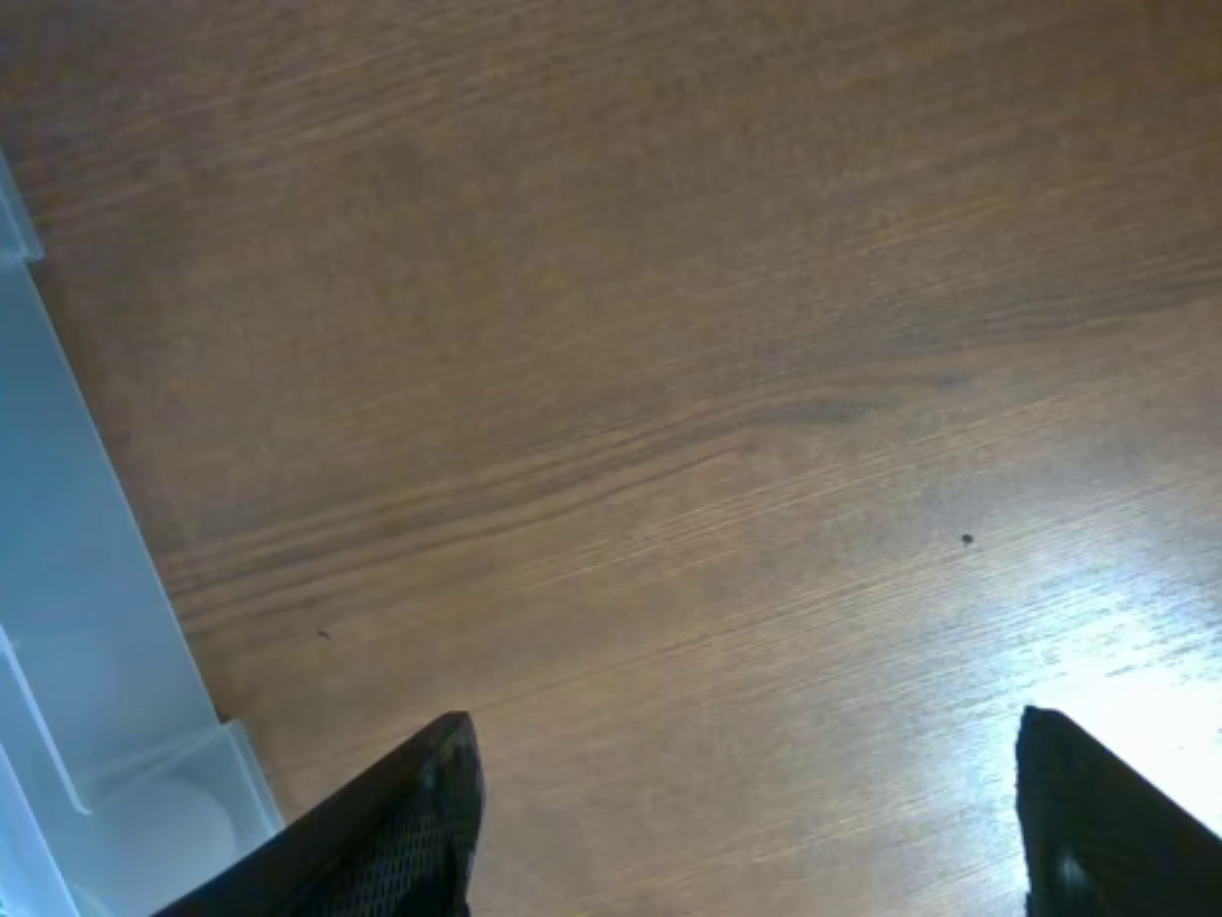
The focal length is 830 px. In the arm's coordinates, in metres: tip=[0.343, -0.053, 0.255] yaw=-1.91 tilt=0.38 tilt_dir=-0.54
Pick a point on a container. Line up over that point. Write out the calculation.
Container: pixel (95, 775)
Where the gripper would land: (687, 499)
Gap right in the image ~ -0.246 m
Gap up in the image ~ -0.113 m
Image right, in the arm's axes = (cos(yaw), sin(yaw)) = (cos(-1.91), sin(-1.91)) = (-0.333, -0.943)
Image up, in the arm's axes = (-sin(yaw), cos(yaw)) = (0.943, -0.333)
Move = gap right * image right + gap up * image up = -0.246 * (-0.333, -0.943) + (-0.113) * (0.943, -0.333) = (-0.025, 0.270) m
Target = tip + move = (0.343, -0.053) + (-0.025, 0.270) = (0.318, 0.217) m
Length of the move = sqrt((-0.025)**2 + 0.270**2) = 0.271 m
Lined up before the move (within 0.02 m)? 0.271 >= 0.02, so no
